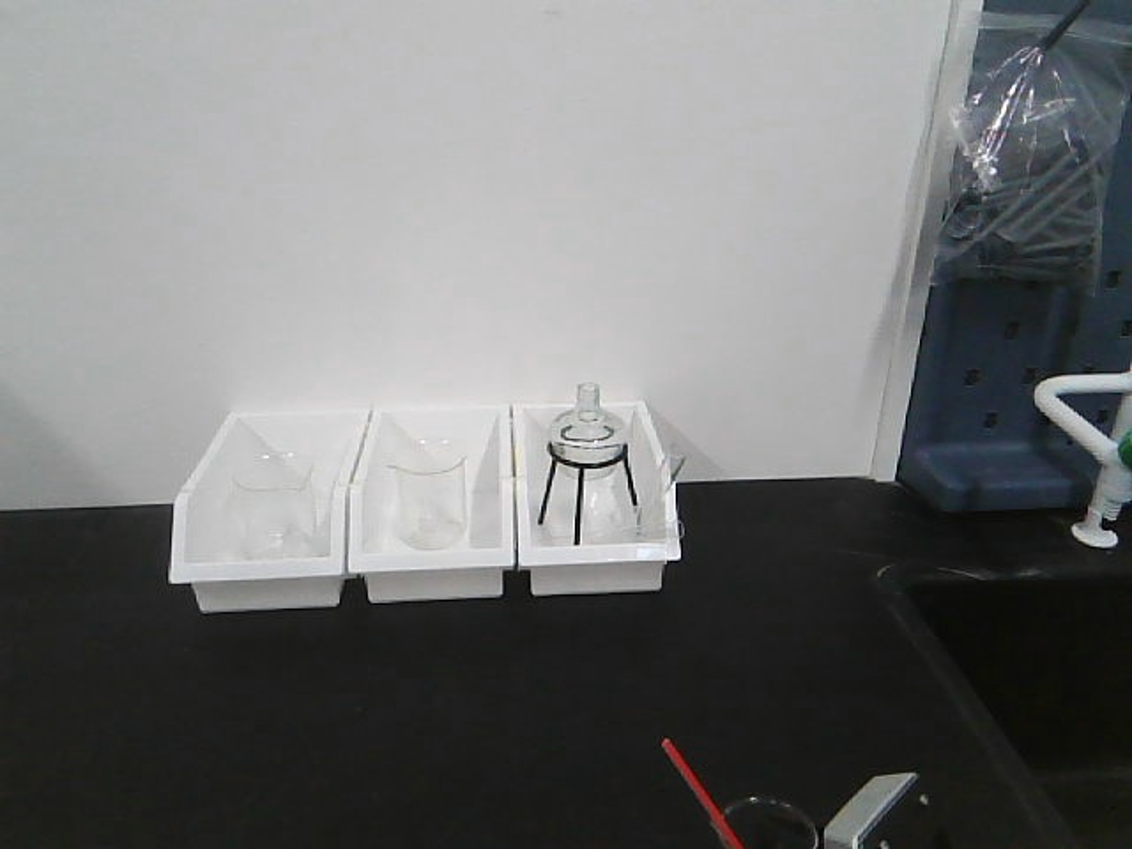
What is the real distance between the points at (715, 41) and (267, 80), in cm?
44.2
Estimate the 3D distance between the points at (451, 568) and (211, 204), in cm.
45.1
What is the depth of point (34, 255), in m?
0.89
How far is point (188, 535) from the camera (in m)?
0.81
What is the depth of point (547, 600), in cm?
84.8
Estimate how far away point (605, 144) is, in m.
0.90
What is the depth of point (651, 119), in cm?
88.7
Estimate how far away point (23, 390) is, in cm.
95.2
